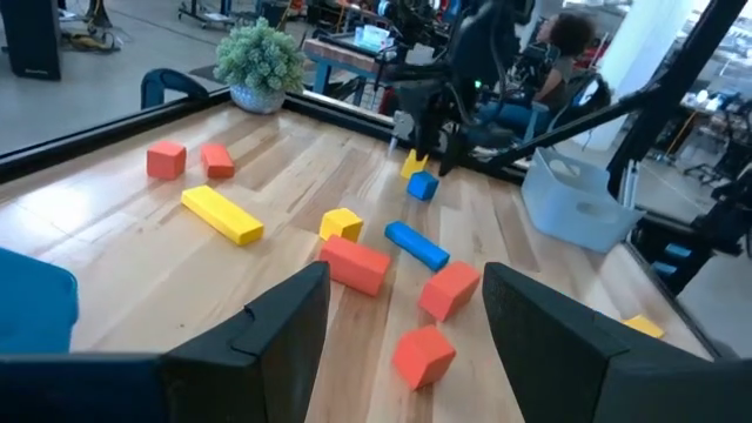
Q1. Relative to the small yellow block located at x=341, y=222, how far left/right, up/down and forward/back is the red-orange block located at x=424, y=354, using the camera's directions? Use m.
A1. right 0.071 meters, down 0.091 meters, back 0.122 meters

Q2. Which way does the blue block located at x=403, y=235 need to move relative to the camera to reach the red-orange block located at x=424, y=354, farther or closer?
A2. closer

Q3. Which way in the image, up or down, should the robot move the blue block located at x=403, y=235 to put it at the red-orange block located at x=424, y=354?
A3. down

